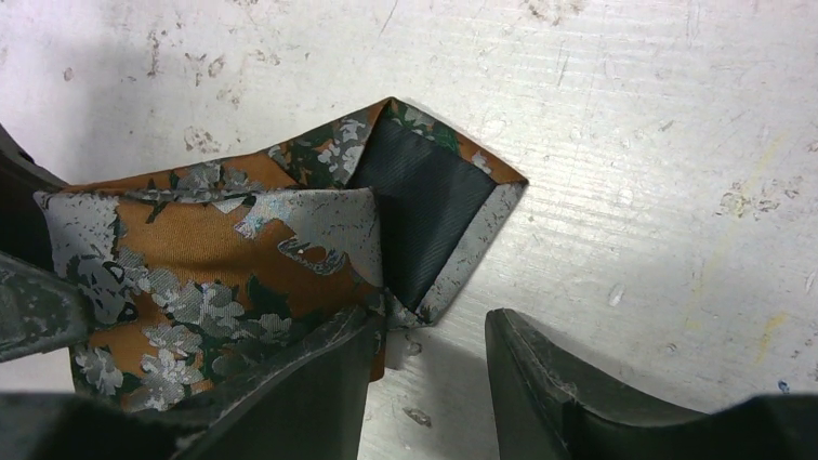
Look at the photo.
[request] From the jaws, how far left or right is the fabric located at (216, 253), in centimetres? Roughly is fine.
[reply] left 6 centimetres
